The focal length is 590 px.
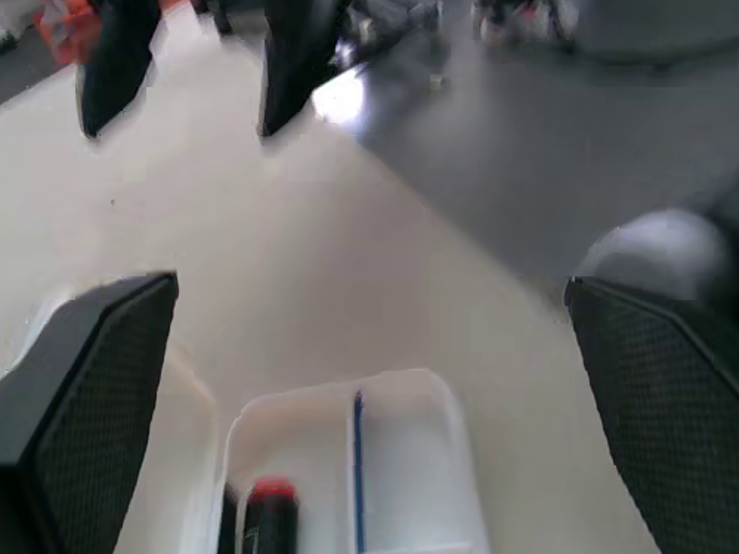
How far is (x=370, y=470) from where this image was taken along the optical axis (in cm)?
21.7

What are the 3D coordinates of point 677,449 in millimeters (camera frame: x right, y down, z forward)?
(38, 21, 74)

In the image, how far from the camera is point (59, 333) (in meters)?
0.069

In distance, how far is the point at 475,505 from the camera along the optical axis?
0.199 meters

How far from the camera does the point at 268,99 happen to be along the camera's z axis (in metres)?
0.228

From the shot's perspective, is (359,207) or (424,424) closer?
(424,424)

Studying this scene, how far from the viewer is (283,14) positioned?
0.228m

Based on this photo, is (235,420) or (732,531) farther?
(235,420)

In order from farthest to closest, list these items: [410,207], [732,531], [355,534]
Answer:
1. [410,207]
2. [355,534]
3. [732,531]

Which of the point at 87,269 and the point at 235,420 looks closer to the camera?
the point at 235,420

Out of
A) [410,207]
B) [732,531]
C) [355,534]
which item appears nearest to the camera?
[732,531]

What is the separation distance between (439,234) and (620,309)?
21.2cm

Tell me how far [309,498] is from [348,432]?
1.11 inches

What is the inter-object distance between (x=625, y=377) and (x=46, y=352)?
3.05 inches

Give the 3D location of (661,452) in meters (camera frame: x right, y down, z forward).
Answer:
(0.037, 0.023, 0.078)

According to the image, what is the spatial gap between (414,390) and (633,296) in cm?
15.4

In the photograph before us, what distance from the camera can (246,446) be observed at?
9.50 inches

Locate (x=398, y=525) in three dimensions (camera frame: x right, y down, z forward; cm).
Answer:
(1.0, 8.5, 20.2)

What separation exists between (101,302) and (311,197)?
0.911 feet

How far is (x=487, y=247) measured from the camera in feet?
0.933

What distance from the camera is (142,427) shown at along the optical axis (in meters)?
0.082

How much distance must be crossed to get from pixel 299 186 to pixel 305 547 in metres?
0.217

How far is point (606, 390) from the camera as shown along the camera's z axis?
92mm
